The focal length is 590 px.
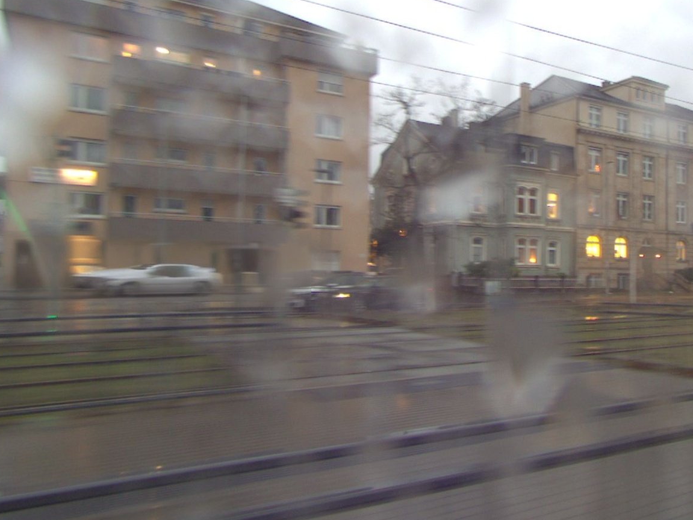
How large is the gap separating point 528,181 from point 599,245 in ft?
34.8

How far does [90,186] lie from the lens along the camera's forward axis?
34.4 metres

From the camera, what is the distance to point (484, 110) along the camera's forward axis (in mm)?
7485

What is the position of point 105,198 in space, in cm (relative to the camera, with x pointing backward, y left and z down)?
(-3467, 1299, -326)

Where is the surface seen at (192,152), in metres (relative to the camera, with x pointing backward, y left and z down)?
(-36.44, 8.87, -6.06)

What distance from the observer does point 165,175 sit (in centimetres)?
3436

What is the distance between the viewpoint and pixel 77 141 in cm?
3420

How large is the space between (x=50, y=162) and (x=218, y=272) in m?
10.2

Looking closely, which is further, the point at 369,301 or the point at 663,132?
the point at 663,132

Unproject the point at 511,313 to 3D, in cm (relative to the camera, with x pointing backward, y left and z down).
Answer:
(-1745, -501, 156)

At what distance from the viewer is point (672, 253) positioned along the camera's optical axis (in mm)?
53870

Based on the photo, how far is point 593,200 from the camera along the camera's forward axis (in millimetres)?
50767

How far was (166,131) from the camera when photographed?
115 ft

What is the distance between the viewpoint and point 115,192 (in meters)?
34.9

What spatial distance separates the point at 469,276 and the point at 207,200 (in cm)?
1946

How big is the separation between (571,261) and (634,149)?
1292cm

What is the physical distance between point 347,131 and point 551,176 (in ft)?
63.1

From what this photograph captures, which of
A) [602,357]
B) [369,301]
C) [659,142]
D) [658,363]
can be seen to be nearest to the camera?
[658,363]

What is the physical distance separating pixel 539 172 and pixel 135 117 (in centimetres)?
2905

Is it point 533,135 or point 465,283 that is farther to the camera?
point 533,135

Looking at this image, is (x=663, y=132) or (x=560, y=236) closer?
(x=560, y=236)

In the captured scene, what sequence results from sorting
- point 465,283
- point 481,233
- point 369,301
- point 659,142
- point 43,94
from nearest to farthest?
point 369,301 < point 43,94 < point 465,283 < point 481,233 < point 659,142

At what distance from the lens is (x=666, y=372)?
7.69 meters
